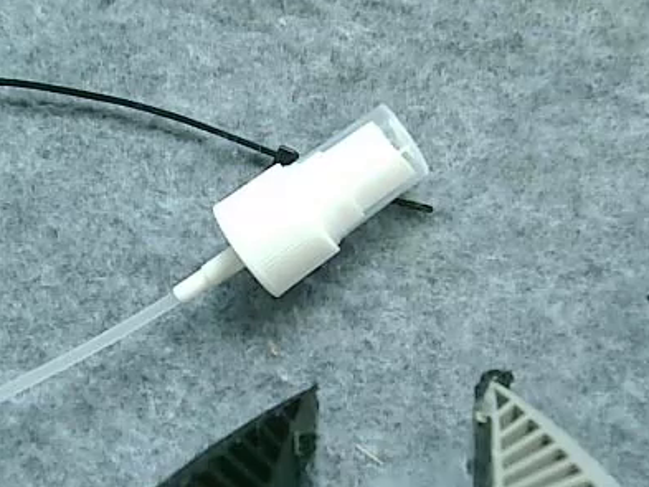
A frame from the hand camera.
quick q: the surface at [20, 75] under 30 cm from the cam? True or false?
true
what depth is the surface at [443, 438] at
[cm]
15.1 cm
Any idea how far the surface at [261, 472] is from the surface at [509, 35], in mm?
110 mm
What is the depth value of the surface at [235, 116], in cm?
17.4 cm
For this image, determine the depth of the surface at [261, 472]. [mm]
111 mm
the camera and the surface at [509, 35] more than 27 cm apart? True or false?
false
